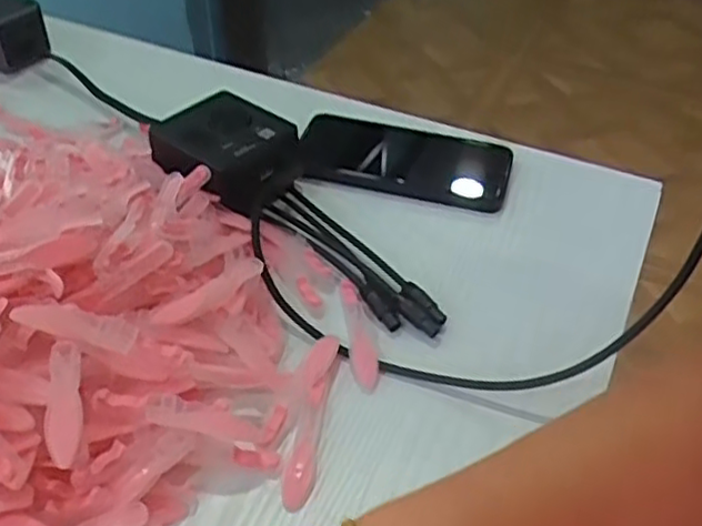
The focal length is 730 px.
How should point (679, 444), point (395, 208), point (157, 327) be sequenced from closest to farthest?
point (679, 444) → point (157, 327) → point (395, 208)

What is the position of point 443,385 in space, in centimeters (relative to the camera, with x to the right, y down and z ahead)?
(5.0, 6.7, 39.6)

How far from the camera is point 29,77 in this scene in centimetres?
62.3

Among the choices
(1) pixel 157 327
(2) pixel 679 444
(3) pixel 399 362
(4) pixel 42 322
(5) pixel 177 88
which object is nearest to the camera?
(2) pixel 679 444

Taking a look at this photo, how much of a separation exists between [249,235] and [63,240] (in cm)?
11.6

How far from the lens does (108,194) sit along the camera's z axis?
1.448 ft

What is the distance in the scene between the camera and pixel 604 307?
481 mm

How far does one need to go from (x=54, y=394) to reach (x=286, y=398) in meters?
0.113

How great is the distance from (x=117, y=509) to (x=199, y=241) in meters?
0.161

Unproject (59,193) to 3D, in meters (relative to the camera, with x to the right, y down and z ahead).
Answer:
(-0.170, -0.040, 0.425)

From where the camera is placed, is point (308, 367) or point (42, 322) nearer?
point (42, 322)

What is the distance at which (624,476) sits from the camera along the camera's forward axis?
11.39 inches

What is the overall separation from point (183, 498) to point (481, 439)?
0.152 metres

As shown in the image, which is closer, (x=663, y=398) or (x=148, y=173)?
(x=663, y=398)

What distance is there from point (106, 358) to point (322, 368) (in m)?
0.113

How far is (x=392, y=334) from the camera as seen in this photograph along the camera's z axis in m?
0.421

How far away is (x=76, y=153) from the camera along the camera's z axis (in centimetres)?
51.0

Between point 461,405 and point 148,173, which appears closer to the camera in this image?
point 461,405

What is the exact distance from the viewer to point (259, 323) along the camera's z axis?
414mm

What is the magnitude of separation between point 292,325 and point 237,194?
0.344 feet

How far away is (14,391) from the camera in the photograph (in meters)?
0.329

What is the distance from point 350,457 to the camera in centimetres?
36.6

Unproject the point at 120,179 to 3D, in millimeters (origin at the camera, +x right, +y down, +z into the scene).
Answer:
(-142, -52, 449)
